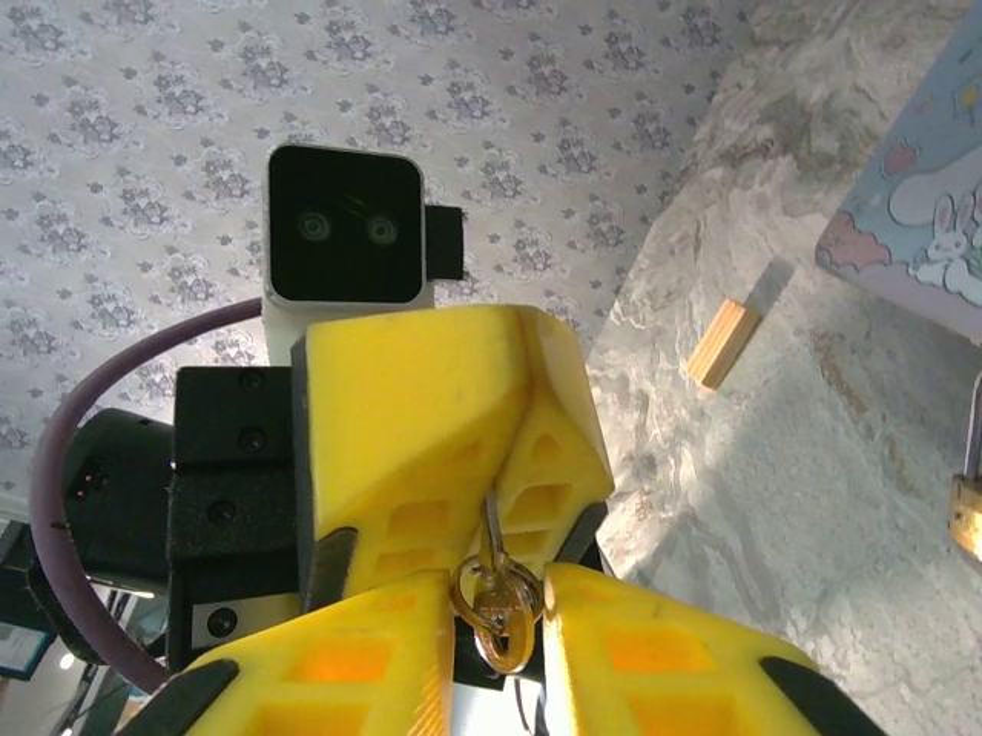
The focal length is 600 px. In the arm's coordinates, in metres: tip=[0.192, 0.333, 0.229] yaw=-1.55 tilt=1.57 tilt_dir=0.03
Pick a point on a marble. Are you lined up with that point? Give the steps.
Marble: pixel (778, 502)
Going straight down, the gripper lands at: (499, 595)
Offset right in the image ≈ -0.056 m (measured in the arm's xy plane; from this camera angle, the point appears right of the landing spot)
Offset up in the image ≈ 0.195 m
Image right, in the arm's axes = (cos(yaw), sin(yaw)) = (cos(-1.55), sin(-1.55)) = (0.021, -1.000)
Image up, in the arm's axes = (-sin(yaw), cos(yaw)) = (1.000, 0.021)
Move = offset right × image right + offset up × image up = -0.056 × (0.021, -1.000) + 0.195 × (1.000, 0.021) = (0.194, 0.060) m
Goal = tip + move = (0.192, 0.333) + (0.194, 0.060) = (0.386, 0.393) m
Length of the move = √(0.194² + 0.060²) = 0.203 m
Lined up (within 0.02 m)? 0.203 ≥ 0.02, so no
